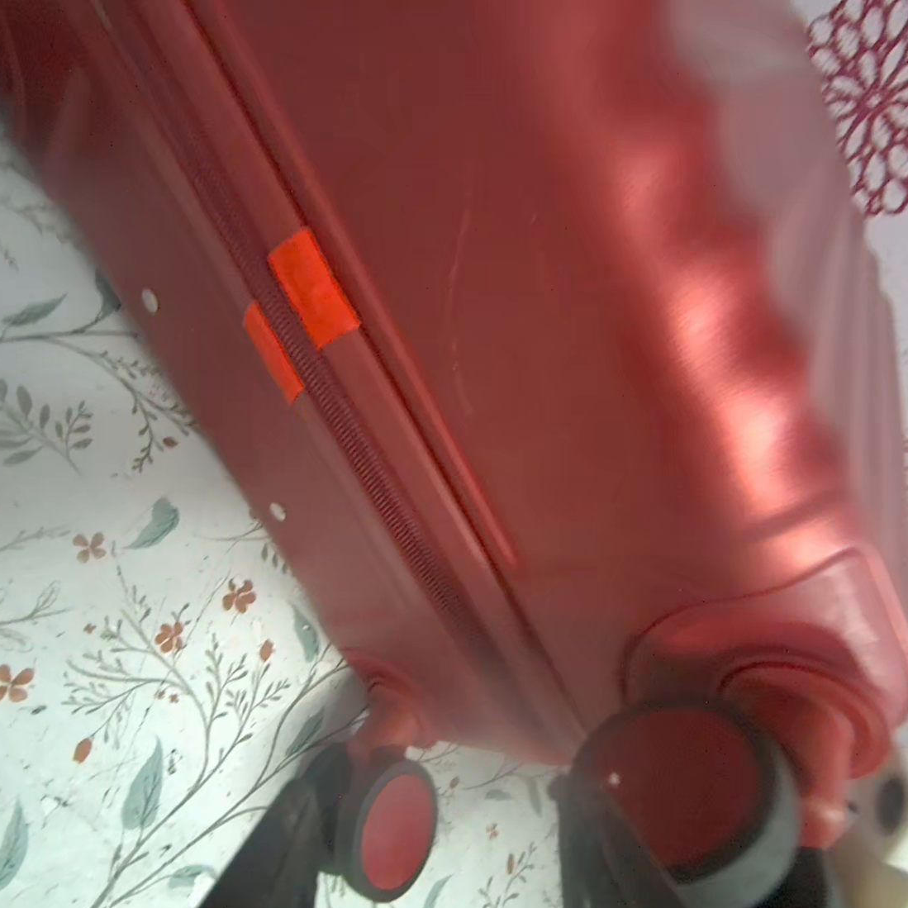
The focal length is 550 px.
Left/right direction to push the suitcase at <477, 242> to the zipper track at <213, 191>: left.
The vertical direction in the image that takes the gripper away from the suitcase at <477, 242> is down.
